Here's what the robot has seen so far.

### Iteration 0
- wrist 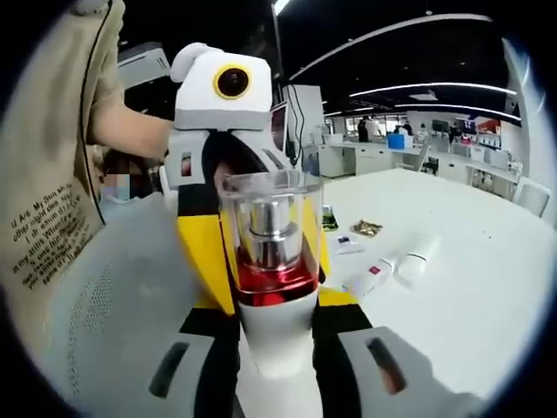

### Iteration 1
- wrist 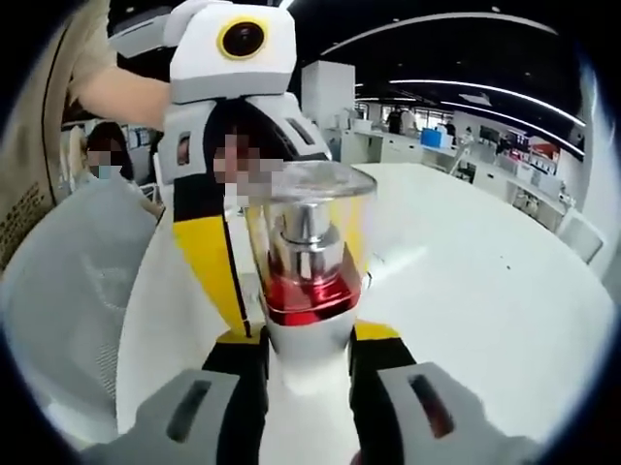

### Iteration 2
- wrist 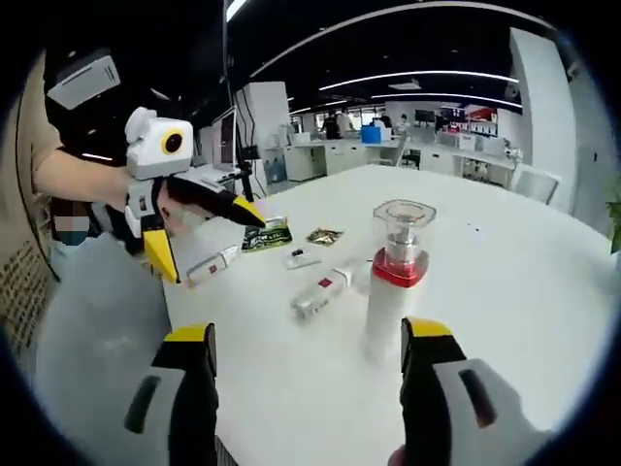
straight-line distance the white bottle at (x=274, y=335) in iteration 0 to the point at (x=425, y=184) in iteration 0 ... 93.7 centimetres

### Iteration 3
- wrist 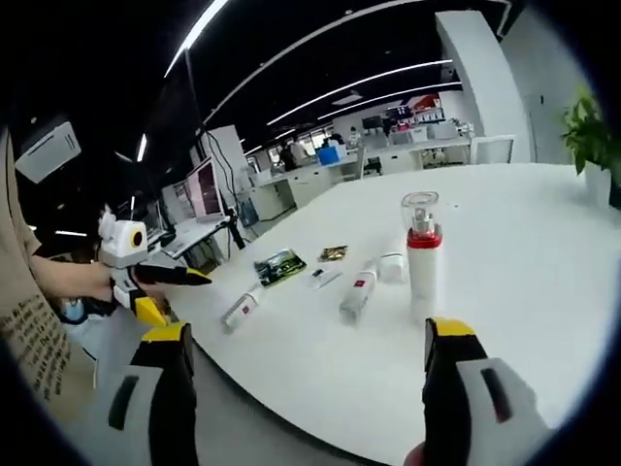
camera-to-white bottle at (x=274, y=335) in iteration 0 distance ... 7.4 centimetres
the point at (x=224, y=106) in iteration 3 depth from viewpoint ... 358.0 centimetres
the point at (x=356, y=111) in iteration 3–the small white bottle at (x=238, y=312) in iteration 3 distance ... 630.8 centimetres
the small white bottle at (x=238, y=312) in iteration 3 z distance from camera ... 36.4 centimetres
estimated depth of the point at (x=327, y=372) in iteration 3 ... 21.5 centimetres
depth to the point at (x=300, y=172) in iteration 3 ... 322.5 centimetres
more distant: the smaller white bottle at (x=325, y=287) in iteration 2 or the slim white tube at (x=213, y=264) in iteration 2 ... the slim white tube
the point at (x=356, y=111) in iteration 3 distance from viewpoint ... 517.3 centimetres
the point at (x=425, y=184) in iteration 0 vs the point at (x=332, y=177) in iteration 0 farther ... the point at (x=332, y=177) in iteration 0
